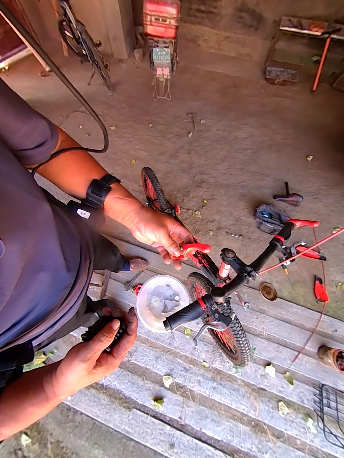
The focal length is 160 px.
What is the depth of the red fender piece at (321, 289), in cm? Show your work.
Endpoints: (314, 275), (324, 303)
True size ≈ 22.8 cm
Apparent size = √((324 − 314)² + (303 − 275)²) = 30 px
Distance = focal length × true size / apparent size = 160 × 22.8 / 30 = 121.6 cm
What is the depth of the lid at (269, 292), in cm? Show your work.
Endpoints: (260, 284), (276, 299)
True size ≈ 16.9 cm
Apparent size = √((276 − 260)² + (299 − 284)²) = 22 px
Distance = focal length × true size / apparent size = 160 × 16.9 / 22 = 122.9 cm
